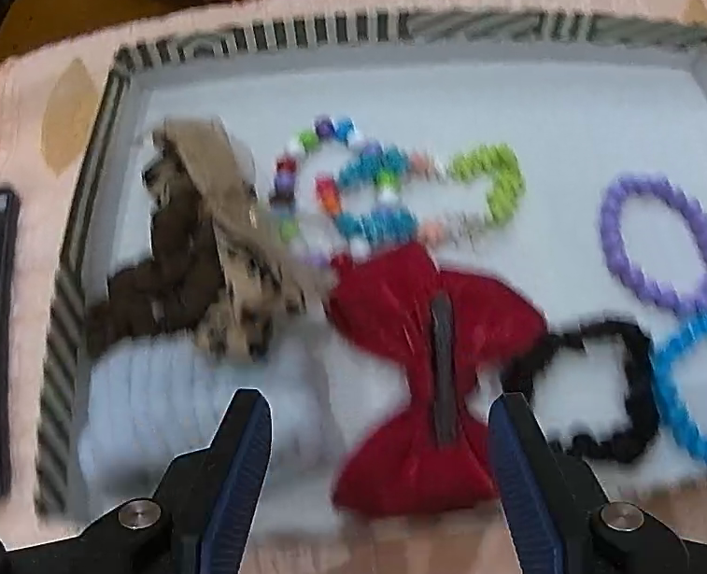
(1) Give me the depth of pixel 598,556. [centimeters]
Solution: Close to 7.1 centimeters.
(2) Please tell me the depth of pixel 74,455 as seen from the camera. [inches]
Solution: Around 7.4 inches.
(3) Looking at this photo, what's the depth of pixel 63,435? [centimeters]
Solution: 18.3 centimeters.
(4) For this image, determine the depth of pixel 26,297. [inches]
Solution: Pixel 26,297 sits about 9.2 inches away.
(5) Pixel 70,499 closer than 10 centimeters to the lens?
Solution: no
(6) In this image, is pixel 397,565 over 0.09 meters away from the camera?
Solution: yes
